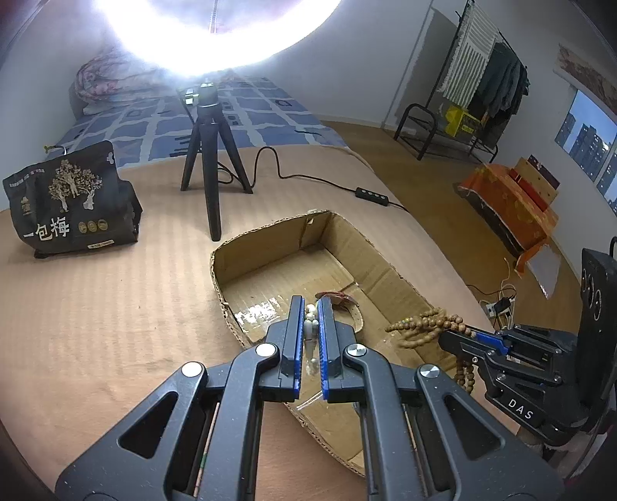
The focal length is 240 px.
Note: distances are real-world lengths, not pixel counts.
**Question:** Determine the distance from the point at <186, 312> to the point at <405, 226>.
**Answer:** About 39.7 centimeters.

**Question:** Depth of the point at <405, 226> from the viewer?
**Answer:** About 43.3 centimeters.

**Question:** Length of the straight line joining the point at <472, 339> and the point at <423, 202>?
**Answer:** About 122.1 centimeters.

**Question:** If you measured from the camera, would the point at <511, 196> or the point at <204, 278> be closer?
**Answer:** The point at <204, 278>.

